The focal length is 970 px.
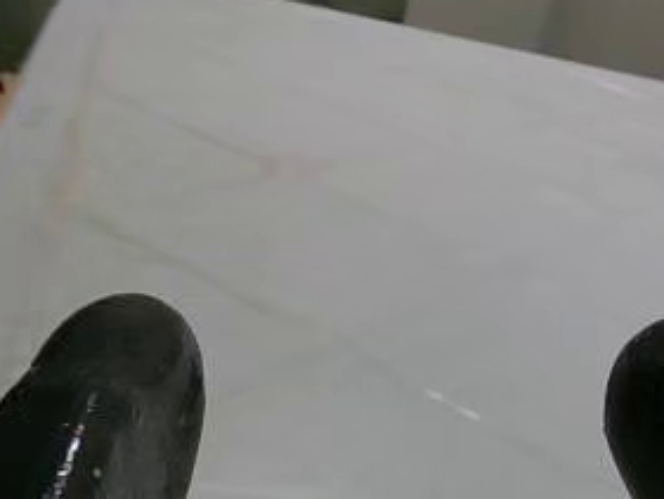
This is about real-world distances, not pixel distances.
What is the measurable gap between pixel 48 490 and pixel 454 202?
16.15 inches

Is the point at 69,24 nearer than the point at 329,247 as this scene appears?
No

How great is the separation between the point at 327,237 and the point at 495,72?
40.9 centimetres

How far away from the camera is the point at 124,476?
0.244ft

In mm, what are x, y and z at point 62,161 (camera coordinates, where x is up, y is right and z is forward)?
(37, -112, 398)

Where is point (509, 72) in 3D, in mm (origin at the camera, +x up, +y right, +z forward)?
(143, 142, 767)

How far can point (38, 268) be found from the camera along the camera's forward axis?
317 millimetres

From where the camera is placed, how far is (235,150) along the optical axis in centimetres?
45.9

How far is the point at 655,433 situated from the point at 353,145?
16.56 inches

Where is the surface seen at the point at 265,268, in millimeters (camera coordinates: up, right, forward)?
(-7, -25, 356)

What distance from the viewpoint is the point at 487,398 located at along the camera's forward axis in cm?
31.0

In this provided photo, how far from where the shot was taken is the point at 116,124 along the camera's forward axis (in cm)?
45.4

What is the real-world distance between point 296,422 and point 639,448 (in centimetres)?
18.2

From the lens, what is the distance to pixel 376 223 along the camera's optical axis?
1.373ft

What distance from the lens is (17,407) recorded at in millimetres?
77

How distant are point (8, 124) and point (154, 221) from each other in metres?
0.102

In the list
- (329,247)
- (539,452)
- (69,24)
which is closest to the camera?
(539,452)

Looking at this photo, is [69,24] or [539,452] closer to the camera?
[539,452]

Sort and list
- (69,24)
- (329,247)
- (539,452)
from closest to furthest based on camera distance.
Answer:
1. (539,452)
2. (329,247)
3. (69,24)

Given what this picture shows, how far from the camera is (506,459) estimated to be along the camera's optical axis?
281 millimetres

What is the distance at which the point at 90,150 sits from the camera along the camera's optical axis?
16.40 inches

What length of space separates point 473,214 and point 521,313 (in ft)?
0.320
